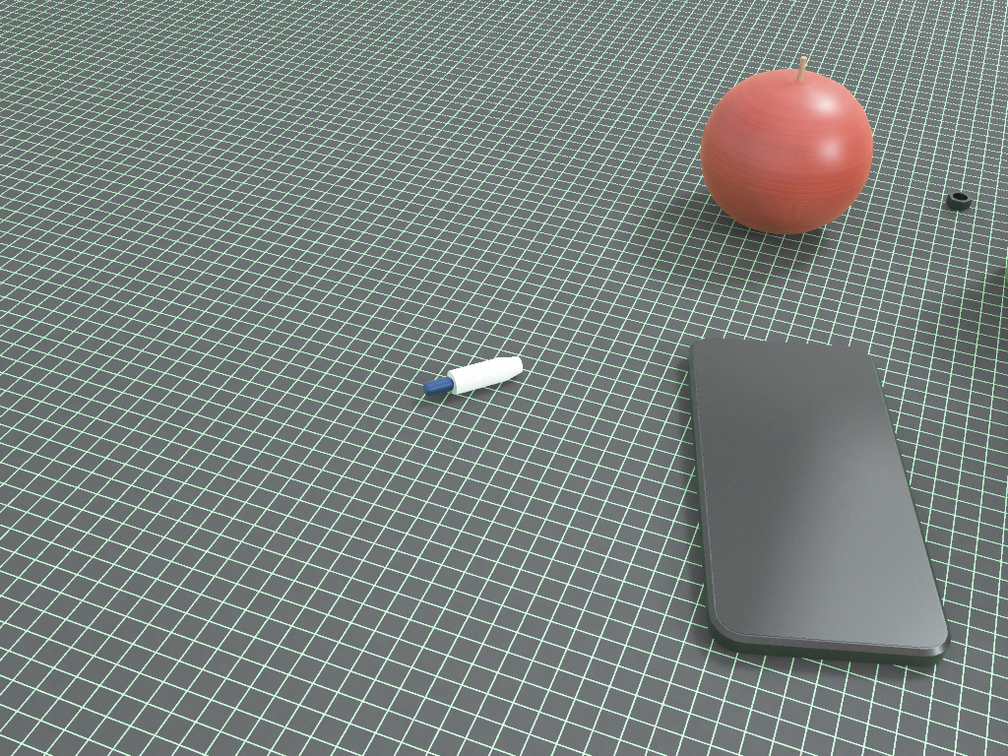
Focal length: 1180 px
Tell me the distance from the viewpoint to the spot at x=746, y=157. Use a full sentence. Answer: Relative to the camera, the spot at x=746, y=157 sits at a depth of 49.9 centimeters.
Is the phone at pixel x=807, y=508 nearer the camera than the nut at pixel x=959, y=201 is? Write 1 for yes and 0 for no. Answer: 1
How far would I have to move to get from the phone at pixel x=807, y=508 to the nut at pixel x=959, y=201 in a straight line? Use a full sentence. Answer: distance from the phone at pixel x=807, y=508 to the nut at pixel x=959, y=201 is roughly 23.8 centimeters
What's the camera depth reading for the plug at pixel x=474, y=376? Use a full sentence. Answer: The scene depth at the plug at pixel x=474, y=376 is 44.0 centimeters.
